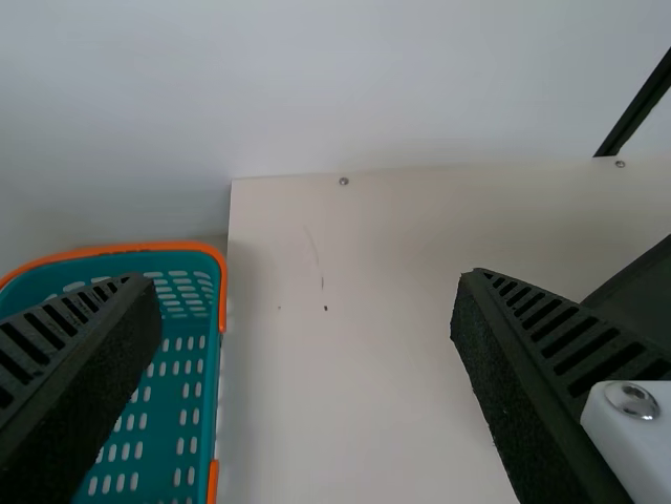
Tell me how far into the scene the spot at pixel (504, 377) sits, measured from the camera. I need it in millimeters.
83 mm
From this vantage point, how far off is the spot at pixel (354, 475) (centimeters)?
41.4 cm
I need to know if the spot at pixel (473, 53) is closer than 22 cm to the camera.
no
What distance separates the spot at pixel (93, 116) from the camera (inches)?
20.3 in
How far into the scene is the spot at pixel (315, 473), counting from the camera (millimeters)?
415 mm
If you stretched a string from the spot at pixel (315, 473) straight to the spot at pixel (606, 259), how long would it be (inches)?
18.1 in
